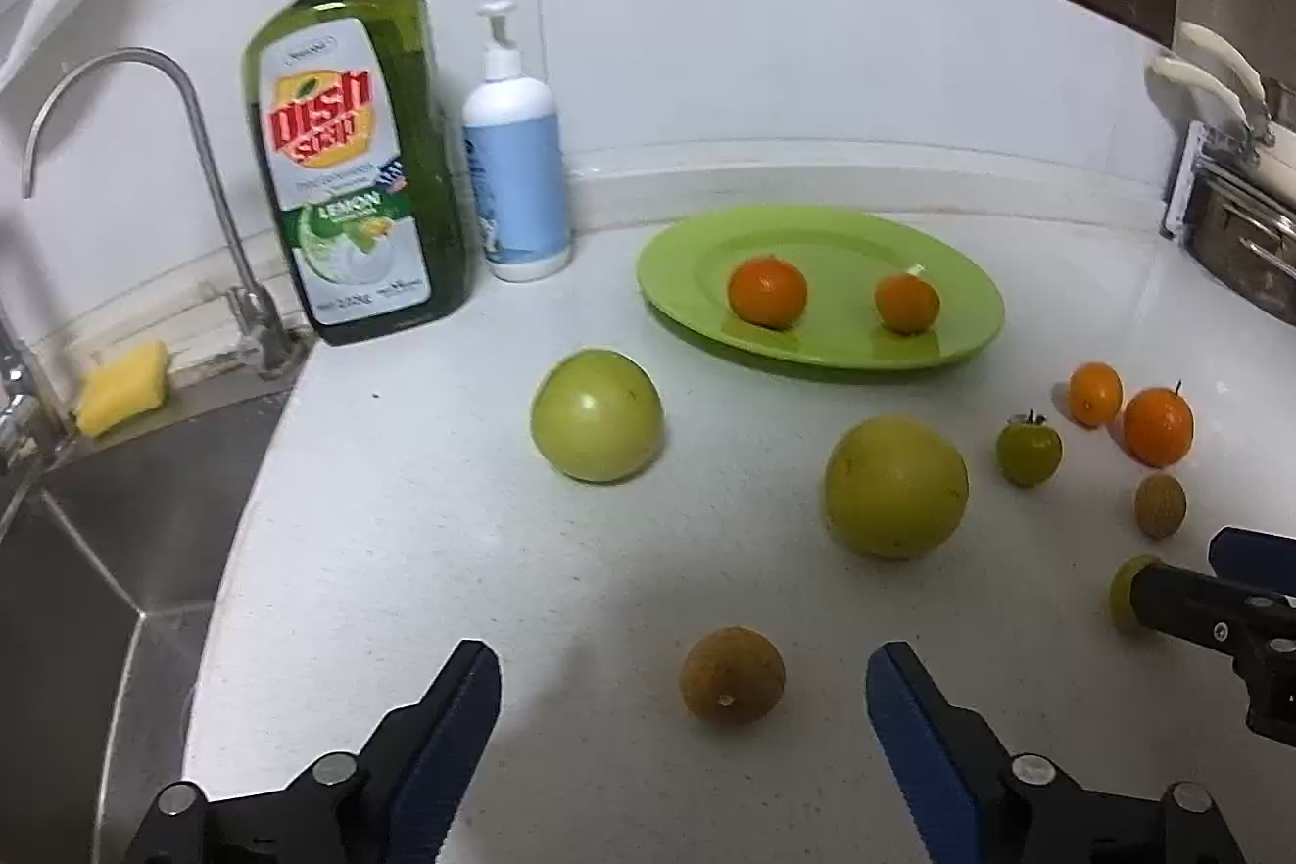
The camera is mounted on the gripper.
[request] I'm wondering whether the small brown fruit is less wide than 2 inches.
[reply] yes
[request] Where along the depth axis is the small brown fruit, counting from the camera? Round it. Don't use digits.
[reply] six inches
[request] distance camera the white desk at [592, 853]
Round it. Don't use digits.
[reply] five inches
